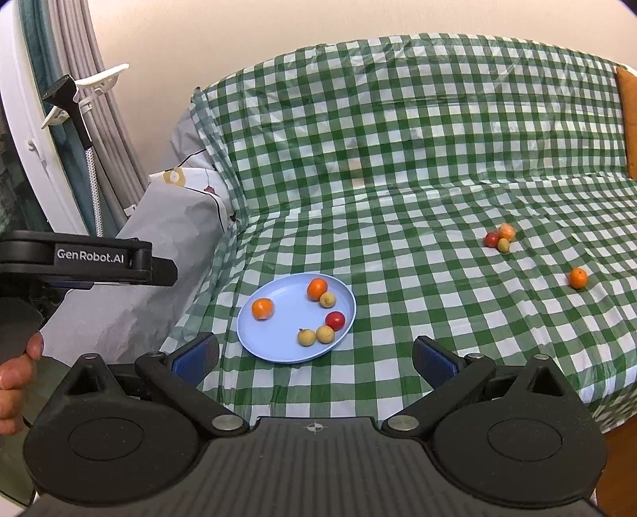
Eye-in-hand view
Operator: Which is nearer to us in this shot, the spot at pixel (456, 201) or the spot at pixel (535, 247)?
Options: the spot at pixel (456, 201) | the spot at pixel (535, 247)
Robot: the spot at pixel (535, 247)
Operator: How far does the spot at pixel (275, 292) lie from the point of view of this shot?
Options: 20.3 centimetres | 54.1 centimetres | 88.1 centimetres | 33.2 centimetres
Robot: 54.1 centimetres
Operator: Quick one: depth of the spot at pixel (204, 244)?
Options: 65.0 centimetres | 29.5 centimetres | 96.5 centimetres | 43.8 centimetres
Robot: 65.0 centimetres
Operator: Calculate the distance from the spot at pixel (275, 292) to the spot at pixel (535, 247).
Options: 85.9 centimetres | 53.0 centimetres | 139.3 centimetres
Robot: 53.0 centimetres
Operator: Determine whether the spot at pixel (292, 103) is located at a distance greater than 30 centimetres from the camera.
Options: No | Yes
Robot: Yes
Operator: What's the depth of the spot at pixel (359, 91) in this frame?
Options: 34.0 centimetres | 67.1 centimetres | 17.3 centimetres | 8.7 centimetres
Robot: 67.1 centimetres
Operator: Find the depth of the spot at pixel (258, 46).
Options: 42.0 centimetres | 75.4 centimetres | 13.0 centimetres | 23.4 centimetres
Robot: 75.4 centimetres
